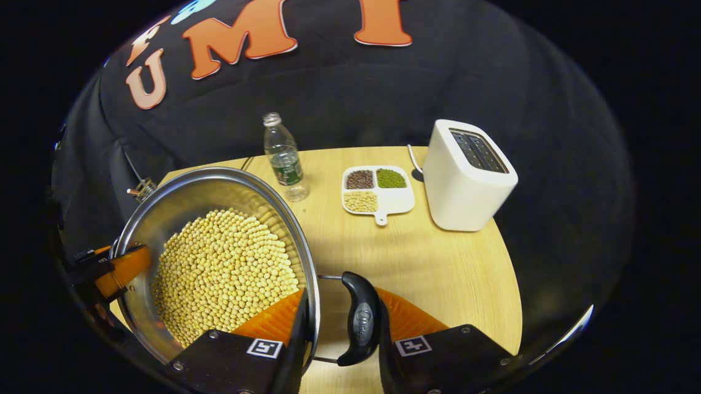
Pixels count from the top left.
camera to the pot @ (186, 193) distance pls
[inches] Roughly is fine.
7
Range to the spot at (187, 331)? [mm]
113
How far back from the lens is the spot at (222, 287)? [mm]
159
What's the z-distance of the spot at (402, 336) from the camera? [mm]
77
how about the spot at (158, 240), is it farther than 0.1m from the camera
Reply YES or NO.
YES
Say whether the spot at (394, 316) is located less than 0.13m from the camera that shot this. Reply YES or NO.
YES
